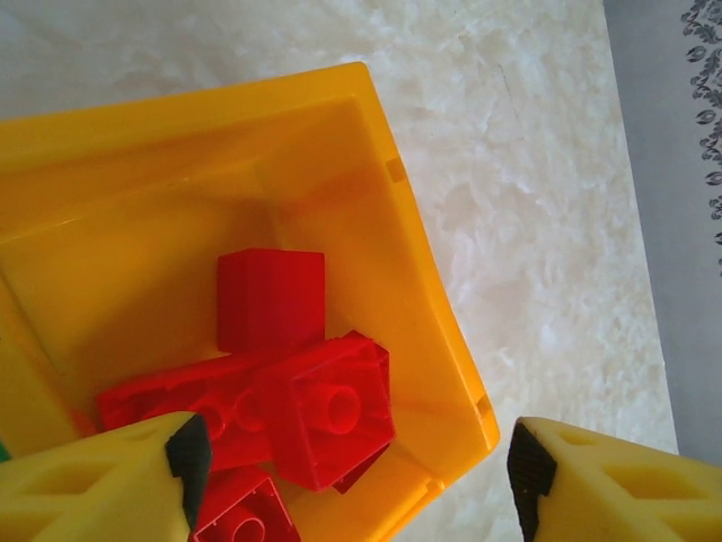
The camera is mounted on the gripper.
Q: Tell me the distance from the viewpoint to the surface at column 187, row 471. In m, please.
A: roughly 0.084 m
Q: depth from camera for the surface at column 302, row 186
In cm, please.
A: roughly 17.4 cm
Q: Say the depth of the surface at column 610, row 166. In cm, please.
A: roughly 39.7 cm
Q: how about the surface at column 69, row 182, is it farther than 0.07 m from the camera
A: yes
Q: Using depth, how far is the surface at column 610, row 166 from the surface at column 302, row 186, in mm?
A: roughly 342 mm
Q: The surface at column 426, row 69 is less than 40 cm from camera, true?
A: yes
